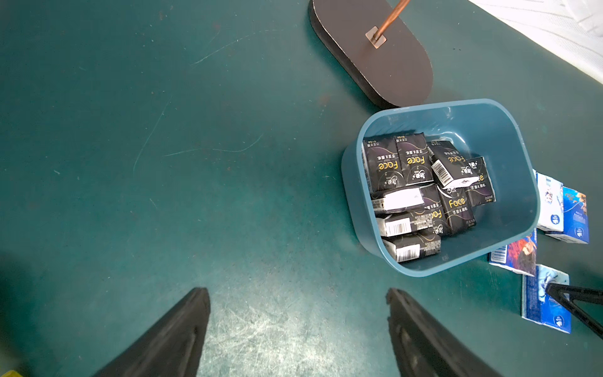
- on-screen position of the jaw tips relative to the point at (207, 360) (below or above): above
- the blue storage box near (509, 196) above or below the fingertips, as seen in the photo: above
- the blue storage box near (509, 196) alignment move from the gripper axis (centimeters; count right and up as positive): 28, -5
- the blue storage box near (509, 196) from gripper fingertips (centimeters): 34
